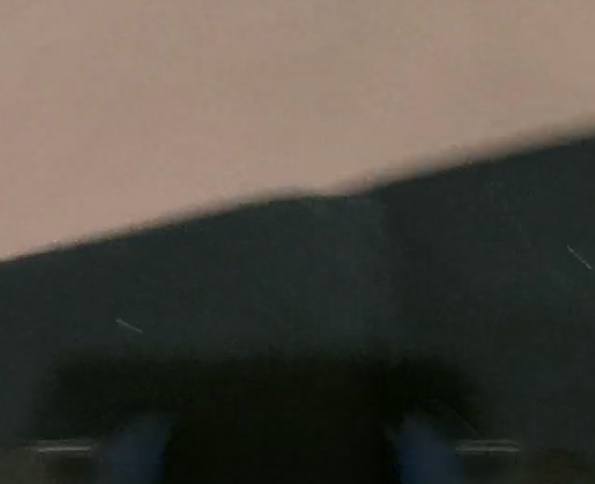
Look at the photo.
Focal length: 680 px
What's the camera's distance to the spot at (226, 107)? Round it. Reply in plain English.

Relative to the camera, the spot at (226, 107) sits at a depth of 0.25 m.

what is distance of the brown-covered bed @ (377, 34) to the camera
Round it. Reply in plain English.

The brown-covered bed @ (377, 34) lies at roughly 0.25 m from the camera.

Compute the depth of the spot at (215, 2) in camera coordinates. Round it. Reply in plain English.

Seen from the camera, the spot at (215, 2) lies at a depth of 0.31 m.

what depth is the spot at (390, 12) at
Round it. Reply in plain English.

The distance from the camera to the spot at (390, 12) is 0.26 m.

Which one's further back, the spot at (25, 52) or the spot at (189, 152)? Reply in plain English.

Of the spot at (25, 52) and the spot at (189, 152), the one with the larger depth is the spot at (25, 52).

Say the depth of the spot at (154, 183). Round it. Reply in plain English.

The picture puts the spot at (154, 183) at a depth of 0.23 m.

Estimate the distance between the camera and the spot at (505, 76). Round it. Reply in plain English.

In this image, the depth of the spot at (505, 76) is roughly 0.21 m.

